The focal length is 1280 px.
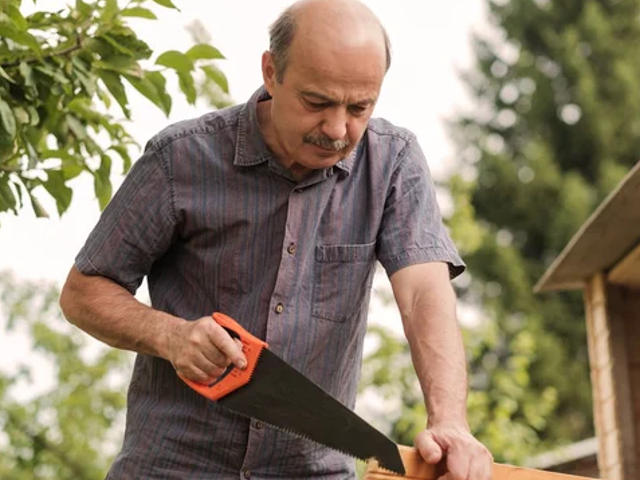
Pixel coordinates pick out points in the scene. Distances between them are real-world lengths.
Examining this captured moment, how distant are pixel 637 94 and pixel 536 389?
8985 millimetres

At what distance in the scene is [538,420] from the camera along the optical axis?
16512mm

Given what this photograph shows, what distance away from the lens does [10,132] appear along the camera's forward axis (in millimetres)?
4009

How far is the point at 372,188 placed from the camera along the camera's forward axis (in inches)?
138

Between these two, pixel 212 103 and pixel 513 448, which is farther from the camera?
pixel 513 448

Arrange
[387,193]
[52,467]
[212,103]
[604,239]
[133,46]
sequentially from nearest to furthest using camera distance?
[387,193] < [133,46] < [604,239] < [212,103] < [52,467]

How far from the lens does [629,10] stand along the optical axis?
35.9 metres

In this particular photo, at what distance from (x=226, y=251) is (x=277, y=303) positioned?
0.67 feet

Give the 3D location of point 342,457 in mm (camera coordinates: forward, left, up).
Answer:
(3444, -62, -589)

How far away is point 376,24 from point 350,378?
0.99m

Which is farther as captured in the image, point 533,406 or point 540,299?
point 540,299

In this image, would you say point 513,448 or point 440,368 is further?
point 513,448

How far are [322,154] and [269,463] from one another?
0.82 m

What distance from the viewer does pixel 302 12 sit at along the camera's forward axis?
3293mm

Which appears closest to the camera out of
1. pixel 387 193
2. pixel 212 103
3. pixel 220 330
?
pixel 220 330

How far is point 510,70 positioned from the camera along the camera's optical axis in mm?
36499

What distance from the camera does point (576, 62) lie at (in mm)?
34984

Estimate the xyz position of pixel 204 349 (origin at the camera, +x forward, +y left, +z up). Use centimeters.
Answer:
(295, 27, -25)

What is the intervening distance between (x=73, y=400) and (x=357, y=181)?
1177cm

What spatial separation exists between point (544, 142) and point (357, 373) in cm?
3198

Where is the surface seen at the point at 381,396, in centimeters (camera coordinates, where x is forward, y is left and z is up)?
(1581, -77, -194)

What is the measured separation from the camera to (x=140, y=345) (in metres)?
3.22

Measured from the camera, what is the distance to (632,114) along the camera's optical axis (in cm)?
3471
